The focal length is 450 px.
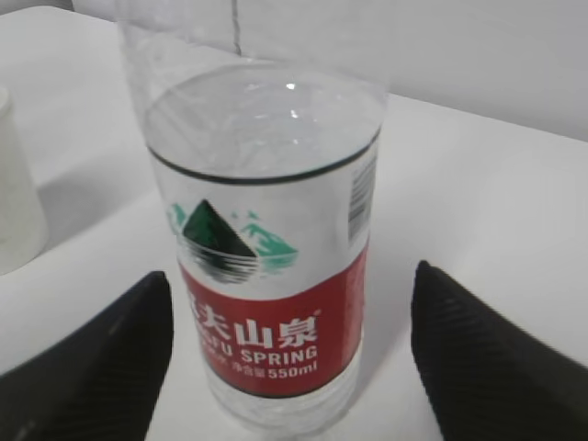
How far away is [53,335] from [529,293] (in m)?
0.232

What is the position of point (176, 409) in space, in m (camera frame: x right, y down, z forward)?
(-0.048, 0.083, 0.184)

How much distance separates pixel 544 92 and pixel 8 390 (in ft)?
1.192

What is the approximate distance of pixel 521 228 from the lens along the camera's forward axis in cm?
26.3

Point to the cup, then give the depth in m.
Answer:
(14, 193), 0.253 m

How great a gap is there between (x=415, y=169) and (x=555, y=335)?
144mm

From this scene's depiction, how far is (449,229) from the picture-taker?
0.869ft

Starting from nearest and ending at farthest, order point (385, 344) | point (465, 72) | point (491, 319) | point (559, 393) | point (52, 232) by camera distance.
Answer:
1. point (559, 393)
2. point (491, 319)
3. point (385, 344)
4. point (52, 232)
5. point (465, 72)

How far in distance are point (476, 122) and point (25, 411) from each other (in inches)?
14.37

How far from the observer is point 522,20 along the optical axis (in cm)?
31.1

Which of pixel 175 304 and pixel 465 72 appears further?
pixel 465 72

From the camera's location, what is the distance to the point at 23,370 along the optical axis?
75 millimetres

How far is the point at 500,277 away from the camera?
0.234m

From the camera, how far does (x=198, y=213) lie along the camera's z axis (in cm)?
11.8

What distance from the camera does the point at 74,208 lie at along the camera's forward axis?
29.9cm

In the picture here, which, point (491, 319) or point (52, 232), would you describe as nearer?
point (491, 319)

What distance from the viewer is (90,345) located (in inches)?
3.23

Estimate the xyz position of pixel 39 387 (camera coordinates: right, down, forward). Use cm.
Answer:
(-3.9, 2.8, 6.9)
